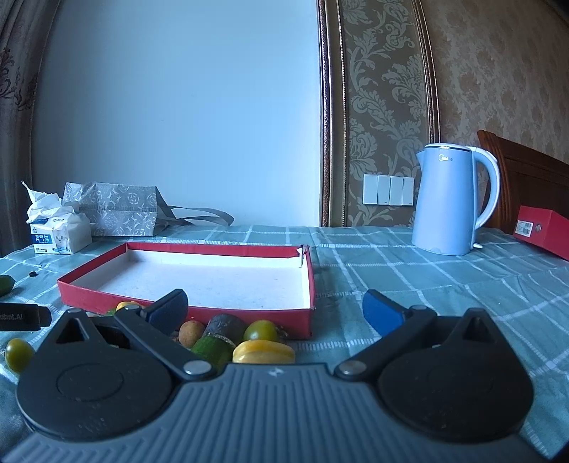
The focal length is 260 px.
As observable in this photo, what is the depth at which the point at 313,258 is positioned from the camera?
46.1 cm

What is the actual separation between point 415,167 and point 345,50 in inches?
16.79

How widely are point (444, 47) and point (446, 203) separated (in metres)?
0.744

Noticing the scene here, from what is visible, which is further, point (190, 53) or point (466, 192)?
point (190, 53)

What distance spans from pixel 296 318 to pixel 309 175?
63.5 cm

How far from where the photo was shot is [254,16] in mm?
698

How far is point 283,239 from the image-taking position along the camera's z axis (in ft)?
1.927

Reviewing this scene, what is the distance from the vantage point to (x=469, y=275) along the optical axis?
0.356m

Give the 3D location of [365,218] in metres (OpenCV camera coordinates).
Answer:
(0.272, -0.026, 0.769)

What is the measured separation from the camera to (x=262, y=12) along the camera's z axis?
27.29 inches

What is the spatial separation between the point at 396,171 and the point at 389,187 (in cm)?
5.7

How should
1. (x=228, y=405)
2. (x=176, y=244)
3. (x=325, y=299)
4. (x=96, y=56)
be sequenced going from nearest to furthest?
1. (x=228, y=405)
2. (x=325, y=299)
3. (x=176, y=244)
4. (x=96, y=56)

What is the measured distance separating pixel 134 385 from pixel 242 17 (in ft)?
3.293

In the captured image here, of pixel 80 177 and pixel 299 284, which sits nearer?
pixel 299 284

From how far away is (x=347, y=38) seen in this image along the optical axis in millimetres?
657

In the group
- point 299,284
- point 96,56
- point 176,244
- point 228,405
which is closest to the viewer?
point 228,405

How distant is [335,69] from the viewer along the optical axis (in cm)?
67.4

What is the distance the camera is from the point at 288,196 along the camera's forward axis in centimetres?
82.9

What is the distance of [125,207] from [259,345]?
51.8 centimetres

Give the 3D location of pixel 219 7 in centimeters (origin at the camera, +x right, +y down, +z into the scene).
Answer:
(-19.7, -78.6, 69.2)

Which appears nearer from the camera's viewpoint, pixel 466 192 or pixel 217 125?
pixel 466 192

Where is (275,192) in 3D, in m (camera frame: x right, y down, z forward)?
(0.001, -0.108, 0.828)

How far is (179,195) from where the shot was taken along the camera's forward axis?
84.0cm
